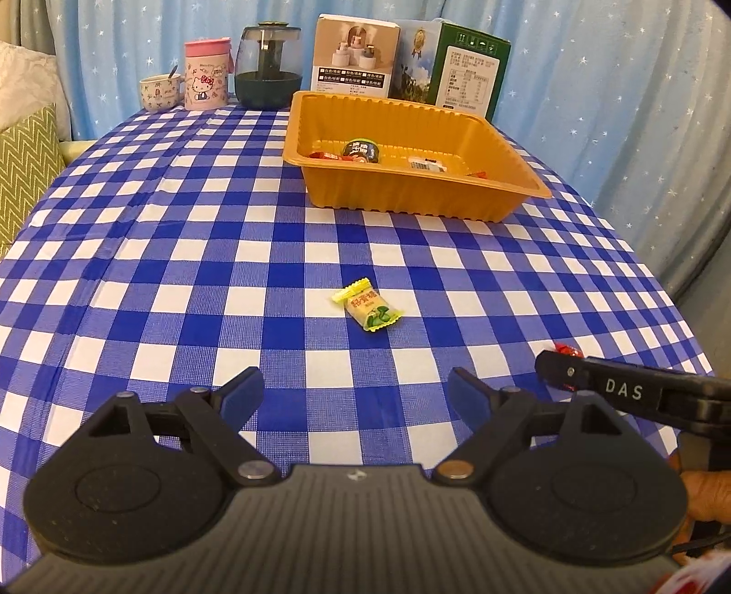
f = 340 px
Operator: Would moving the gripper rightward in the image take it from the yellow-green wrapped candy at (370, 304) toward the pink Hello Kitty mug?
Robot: No.
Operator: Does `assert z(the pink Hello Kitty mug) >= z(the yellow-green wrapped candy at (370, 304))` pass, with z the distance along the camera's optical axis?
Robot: Yes.
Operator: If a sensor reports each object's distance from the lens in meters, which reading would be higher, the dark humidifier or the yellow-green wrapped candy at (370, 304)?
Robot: The dark humidifier.
